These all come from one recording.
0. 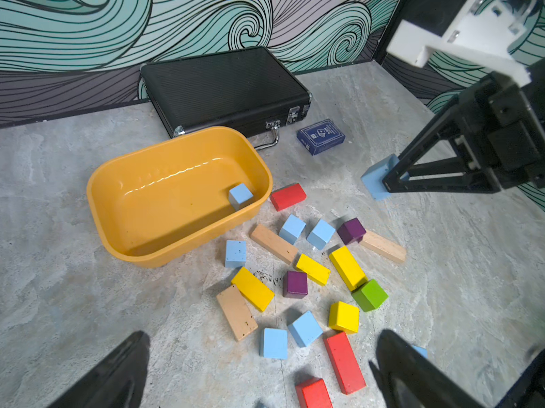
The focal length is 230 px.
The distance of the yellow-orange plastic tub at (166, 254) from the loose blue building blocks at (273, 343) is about 16.8 cm.
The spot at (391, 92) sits 68.3 cm from the camera.
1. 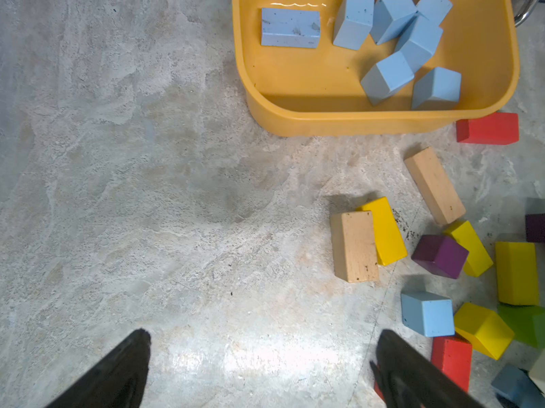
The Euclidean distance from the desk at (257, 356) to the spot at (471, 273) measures 23.5 cm.
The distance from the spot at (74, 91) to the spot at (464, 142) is 41.5 cm.
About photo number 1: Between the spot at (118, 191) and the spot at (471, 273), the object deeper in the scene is the spot at (471, 273).
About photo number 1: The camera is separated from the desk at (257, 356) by 21.8 cm.
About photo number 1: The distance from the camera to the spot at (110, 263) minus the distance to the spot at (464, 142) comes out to -6.3 cm.
